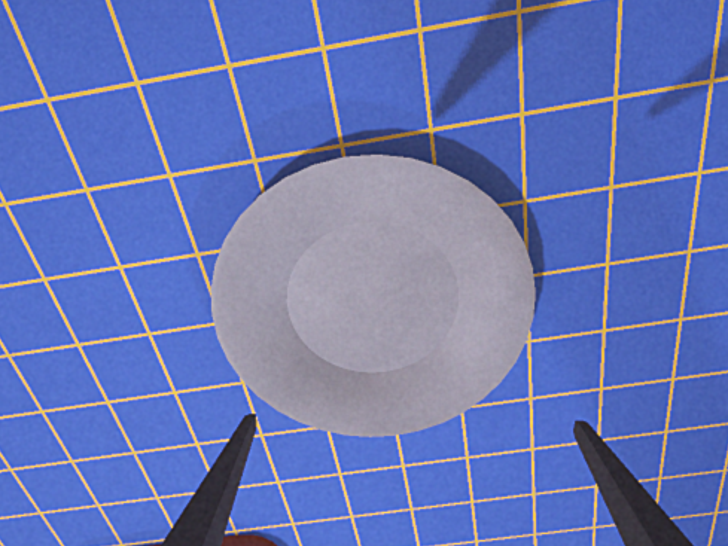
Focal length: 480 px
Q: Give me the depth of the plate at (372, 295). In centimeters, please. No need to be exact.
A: Its depth is about 24 cm.
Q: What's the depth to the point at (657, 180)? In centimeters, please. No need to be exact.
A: I'd say 22 cm.
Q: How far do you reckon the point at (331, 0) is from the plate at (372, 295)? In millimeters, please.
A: Somewhere around 133 mm.
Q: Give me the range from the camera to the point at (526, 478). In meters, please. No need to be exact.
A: Looks like 0.31 m.
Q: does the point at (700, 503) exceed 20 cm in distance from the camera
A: Yep.
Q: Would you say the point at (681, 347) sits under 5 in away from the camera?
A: Nope.
